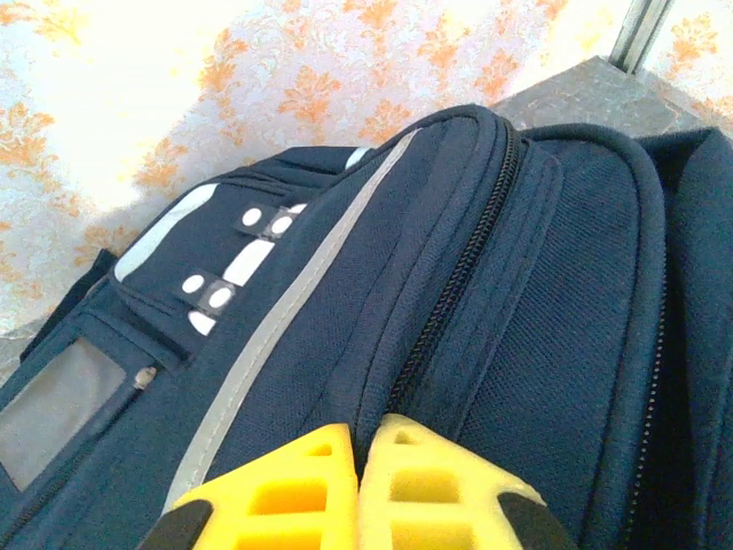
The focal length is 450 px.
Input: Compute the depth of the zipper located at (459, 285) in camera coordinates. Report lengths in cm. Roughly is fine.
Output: 10 centimetres
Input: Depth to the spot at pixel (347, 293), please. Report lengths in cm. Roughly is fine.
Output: 11 centimetres
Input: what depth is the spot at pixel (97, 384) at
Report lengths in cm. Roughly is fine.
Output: 26 centimetres
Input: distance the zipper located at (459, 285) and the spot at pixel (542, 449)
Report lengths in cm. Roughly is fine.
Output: 4 centimetres
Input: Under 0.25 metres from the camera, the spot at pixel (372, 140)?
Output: No
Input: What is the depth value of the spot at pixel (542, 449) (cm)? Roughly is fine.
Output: 9 centimetres
